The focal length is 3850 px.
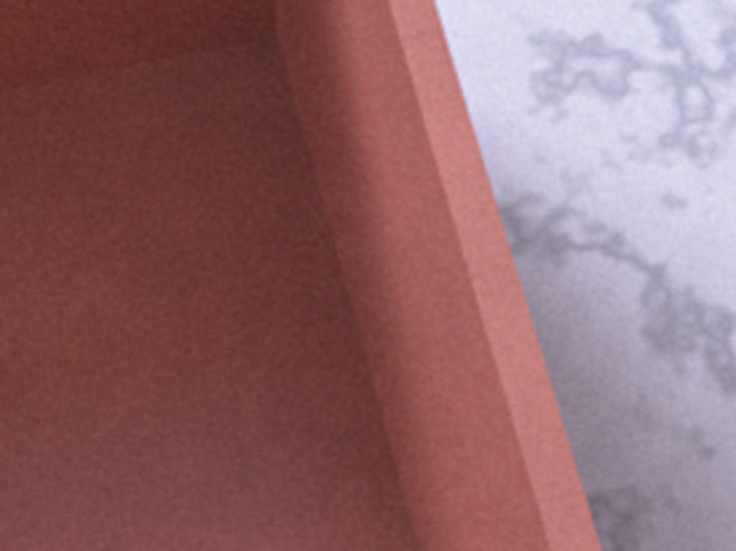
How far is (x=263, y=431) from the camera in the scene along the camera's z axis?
22.26 inches

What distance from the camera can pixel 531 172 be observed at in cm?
59.1

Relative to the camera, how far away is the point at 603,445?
567 mm

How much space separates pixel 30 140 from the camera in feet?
1.940

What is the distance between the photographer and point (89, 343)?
573 mm
